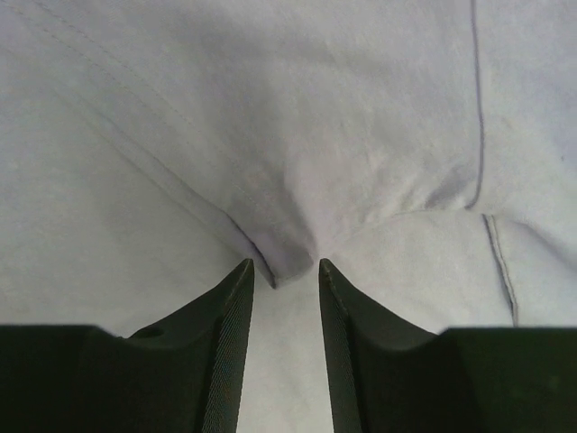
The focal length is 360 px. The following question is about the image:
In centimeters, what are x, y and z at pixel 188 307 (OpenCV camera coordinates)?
(-2.6, 2.3, 9.2)

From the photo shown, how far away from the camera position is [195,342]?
0.063 metres

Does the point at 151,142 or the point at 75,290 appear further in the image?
the point at 75,290

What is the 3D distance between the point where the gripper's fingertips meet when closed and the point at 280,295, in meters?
0.039

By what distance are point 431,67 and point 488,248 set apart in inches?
3.91

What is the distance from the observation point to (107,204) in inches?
6.11

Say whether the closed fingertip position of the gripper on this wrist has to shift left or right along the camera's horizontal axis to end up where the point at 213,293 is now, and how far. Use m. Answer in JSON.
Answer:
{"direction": "left", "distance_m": 0.020}

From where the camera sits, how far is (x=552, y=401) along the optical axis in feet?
0.097

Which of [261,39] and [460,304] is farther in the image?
[460,304]

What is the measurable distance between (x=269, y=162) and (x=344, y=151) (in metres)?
0.034

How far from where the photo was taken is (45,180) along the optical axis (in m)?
0.148

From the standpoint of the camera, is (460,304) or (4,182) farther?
(460,304)

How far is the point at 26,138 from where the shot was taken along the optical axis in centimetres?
14.1

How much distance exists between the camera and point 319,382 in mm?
209

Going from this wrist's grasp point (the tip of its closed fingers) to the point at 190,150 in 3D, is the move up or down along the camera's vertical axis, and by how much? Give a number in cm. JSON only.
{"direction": "up", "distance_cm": 4.9}

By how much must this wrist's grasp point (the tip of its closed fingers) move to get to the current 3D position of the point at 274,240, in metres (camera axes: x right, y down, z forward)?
(-0.005, -0.010, 0.017)

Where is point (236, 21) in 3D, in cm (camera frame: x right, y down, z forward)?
(-2.0, -7.6, 13.5)

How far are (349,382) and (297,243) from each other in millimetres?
101

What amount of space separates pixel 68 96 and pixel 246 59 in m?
0.072

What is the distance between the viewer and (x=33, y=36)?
0.129 meters

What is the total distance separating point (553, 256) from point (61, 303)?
0.258 metres

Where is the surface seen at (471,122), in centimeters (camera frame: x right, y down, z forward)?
(8.3, -4.4, 15.9)

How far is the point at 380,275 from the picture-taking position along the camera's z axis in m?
0.185

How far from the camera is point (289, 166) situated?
0.158 metres

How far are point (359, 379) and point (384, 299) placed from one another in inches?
5.32

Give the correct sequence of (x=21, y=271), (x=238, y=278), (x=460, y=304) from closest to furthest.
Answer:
(x=238, y=278) → (x=21, y=271) → (x=460, y=304)

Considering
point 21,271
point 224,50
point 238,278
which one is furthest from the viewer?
point 21,271
